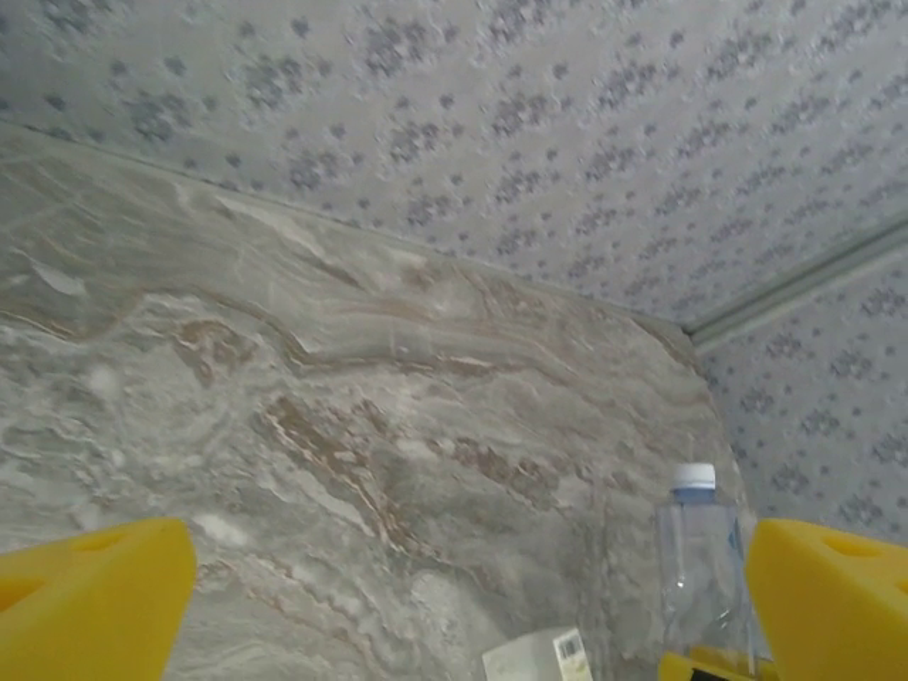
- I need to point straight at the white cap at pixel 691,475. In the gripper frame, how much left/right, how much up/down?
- The gripper should go 164 mm right and 192 mm down.
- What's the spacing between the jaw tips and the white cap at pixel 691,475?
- Distance from the fingertips to the white cap at pixel 691,475: 360 mm.
